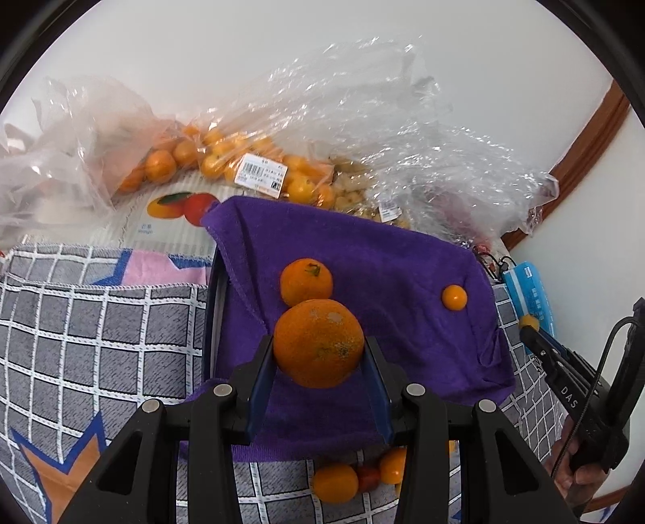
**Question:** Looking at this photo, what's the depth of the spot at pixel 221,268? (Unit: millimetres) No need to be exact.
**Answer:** Around 178 mm.

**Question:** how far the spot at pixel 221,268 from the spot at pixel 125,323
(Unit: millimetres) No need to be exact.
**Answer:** That's roughly 94 mm.

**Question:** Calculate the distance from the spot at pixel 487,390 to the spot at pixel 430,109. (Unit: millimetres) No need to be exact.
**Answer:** About 358 mm, straight-line.

